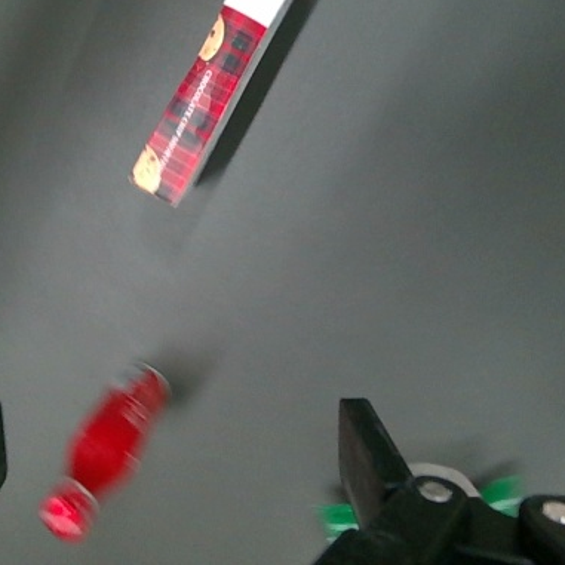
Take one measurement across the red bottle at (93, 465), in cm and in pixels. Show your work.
Real span ≈ 16.6 cm
Endpoints: (47, 527), (162, 377)
Span in pixels = √((162 − 47)² + (527 − 377)²) = 189 px
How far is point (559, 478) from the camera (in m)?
0.515
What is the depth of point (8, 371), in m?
0.579
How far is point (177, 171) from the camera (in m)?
0.426
